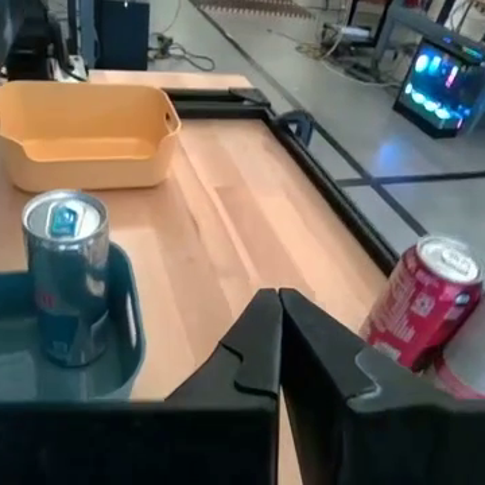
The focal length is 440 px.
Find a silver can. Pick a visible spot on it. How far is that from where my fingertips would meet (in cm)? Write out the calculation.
Where the fingertips would meet: at (283, 316), depth ≈ 10.9 cm
Silver can: at (65, 217), depth ≈ 27.6 cm
Forward = object depth − fingertip depth = 27.6 − 10.9 = 16.7 cm
Right of the fingertips ≈ -12.2 cm
Down from the fingertips ≈ -3.4 cm
Straight-line distance = √(forward² + right² + down²) = √(16.7² + (-12.2)² + (-3.4)²) = 21.0 cm
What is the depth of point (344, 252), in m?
0.519
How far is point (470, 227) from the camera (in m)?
2.239
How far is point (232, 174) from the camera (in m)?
0.610
